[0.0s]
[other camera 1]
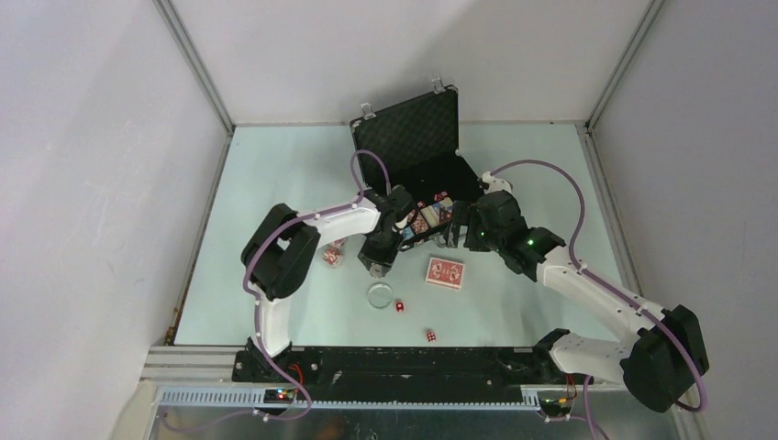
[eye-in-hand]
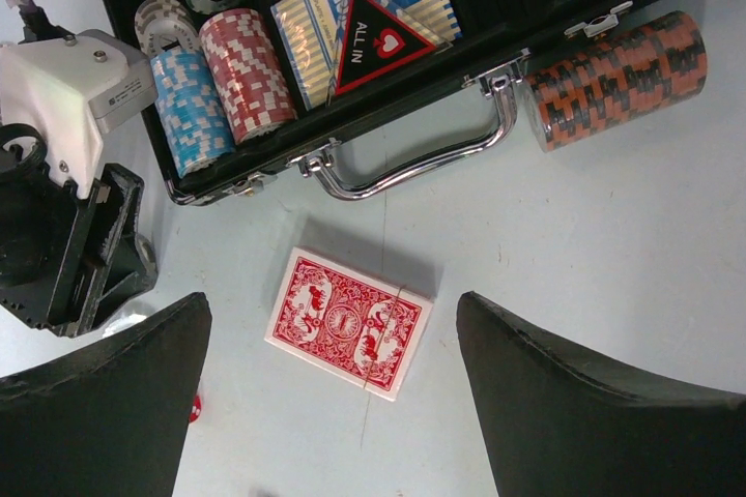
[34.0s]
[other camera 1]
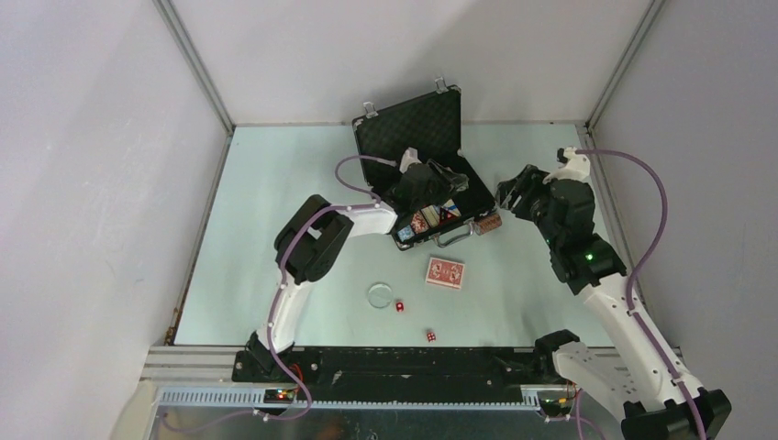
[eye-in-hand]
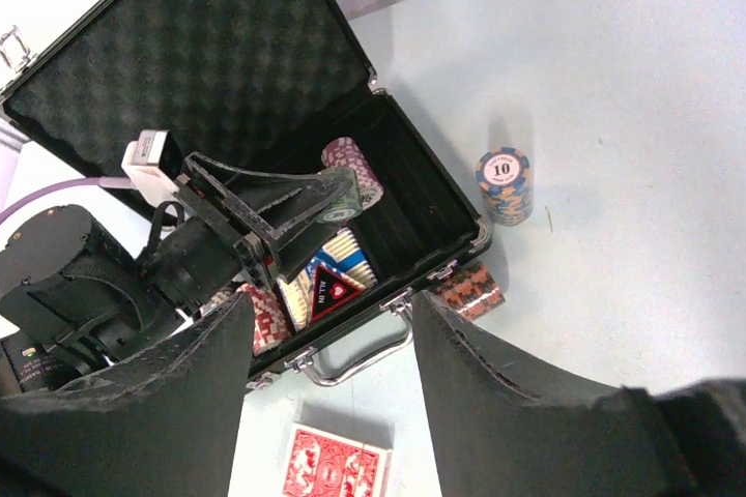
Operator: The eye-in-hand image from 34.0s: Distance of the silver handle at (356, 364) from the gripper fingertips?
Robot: 274 mm
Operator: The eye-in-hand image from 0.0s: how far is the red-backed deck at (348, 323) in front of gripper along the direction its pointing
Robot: 54 mm
